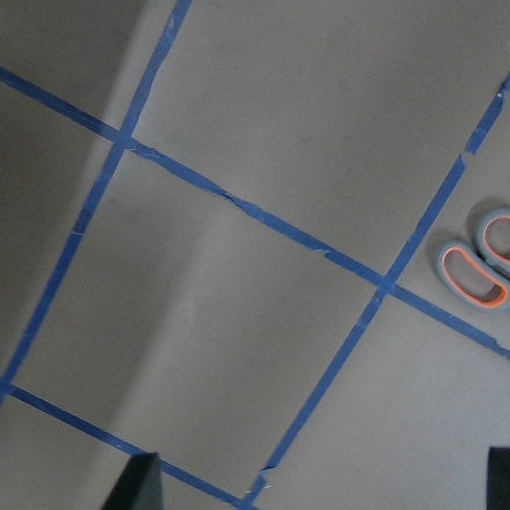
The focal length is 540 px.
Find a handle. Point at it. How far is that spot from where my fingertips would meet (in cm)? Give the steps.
Where the fingertips would meet: pixel (319, 463), depth: about 16.0 cm
Handle: pixel (504, 295), depth: about 39.4 cm
Ahead = object depth - fingertip depth = 39.4 - 16.0 = 23.4 cm
Right of the fingertips: about 15.3 cm
Down from the fingertips: about -3.9 cm
Total distance = sqrt(ahead^2 + right^2 + down^2) = sqrt(23.4^2 + 15.3^2 + (-3.9)^2) = 28.2 cm
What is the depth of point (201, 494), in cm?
43.5
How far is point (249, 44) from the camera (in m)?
0.36
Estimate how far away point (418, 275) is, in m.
0.39
